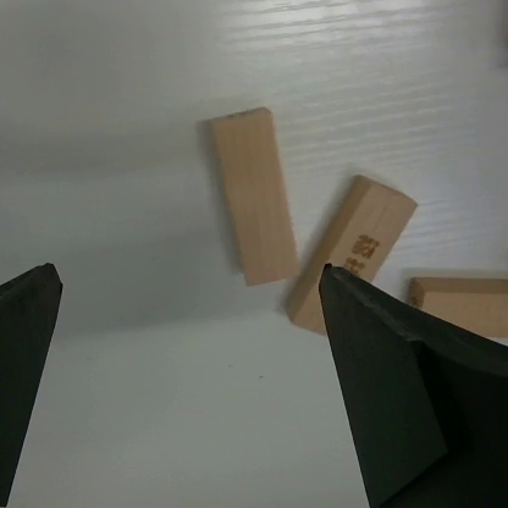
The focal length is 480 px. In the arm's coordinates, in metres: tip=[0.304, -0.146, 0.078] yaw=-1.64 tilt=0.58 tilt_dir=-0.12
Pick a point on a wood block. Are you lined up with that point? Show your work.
Wood block: at (246, 144)
Where the gripper would land: (187, 212)
Error right in the image ≈ 0.024 m
Error up in the image ≈ 0.033 m
Image right, in the arm's axes = (cos(yaw), sin(yaw)) = (cos(-1.64), sin(-1.64)) = (-0.069, -0.998)
Image up, in the arm's axes = (-sin(yaw), cos(yaw)) = (0.998, -0.069)
Move = error right · image right + error up · image up = 0.024 · (-0.069, -0.998) + 0.033 · (0.998, -0.069) = (0.031, -0.026) m
Target = tip + move = (0.304, -0.146) + (0.031, -0.026) = (0.335, -0.172) m
Length of the move = √(0.031² + (-0.026)²) = 0.040 m
Lined up (within 0.02 m)? 0.040 ≥ 0.02, so no
